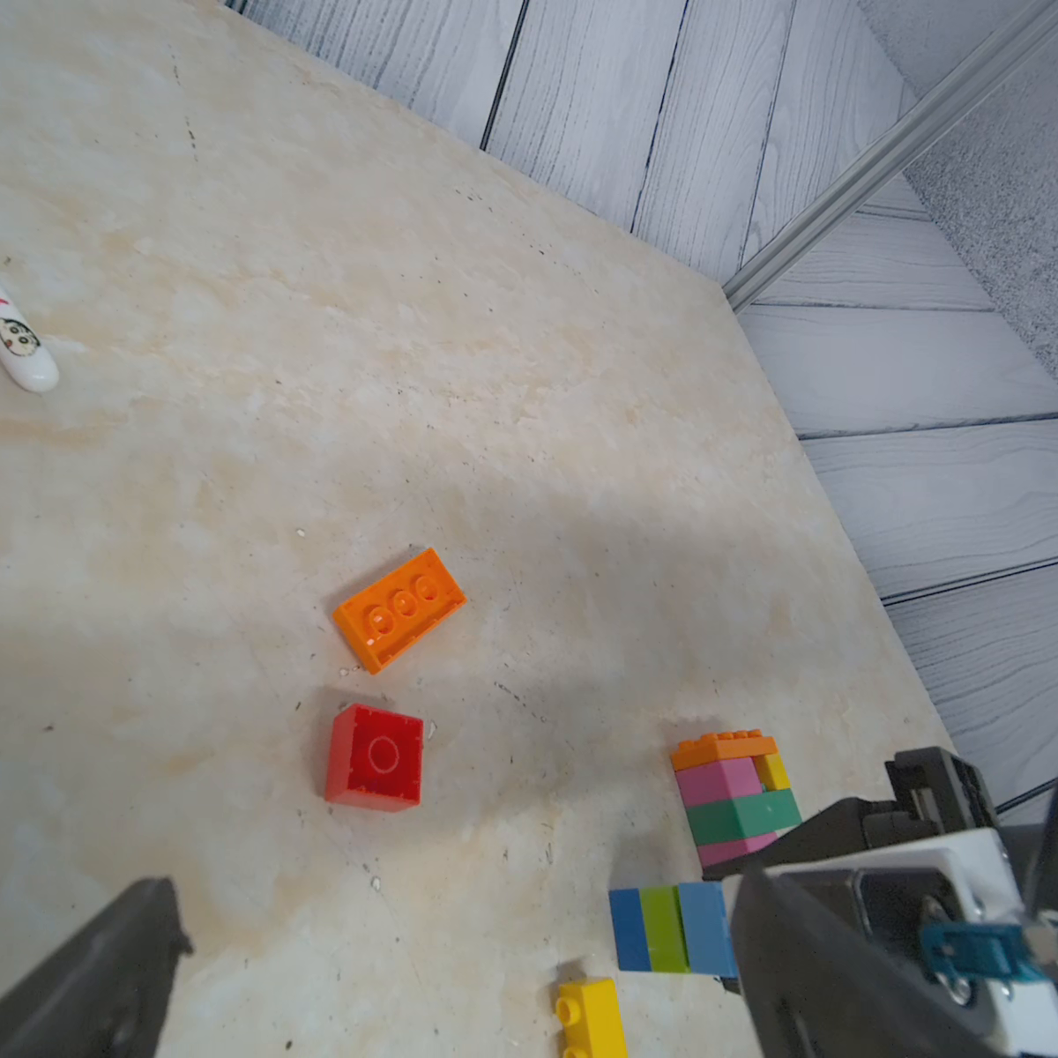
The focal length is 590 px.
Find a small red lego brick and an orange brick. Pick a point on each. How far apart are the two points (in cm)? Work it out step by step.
Small red lego brick: pixel (379, 740), depth ≈ 22.8 cm
Orange brick: pixel (391, 614), depth ≈ 26.5 cm
Offset across the image ≈ 4.2 cm
Depth offset = 26.5 - 22.8 = 3.7 cm
Total distance = √(offset across the image² + depth offset²) = √(4.2² + 3.7²) = 5.6 cm
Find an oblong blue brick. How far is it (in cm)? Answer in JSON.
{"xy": [626, 897], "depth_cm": 27.4}
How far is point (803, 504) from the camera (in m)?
0.64
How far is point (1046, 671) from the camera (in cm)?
58.2
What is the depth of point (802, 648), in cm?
50.1
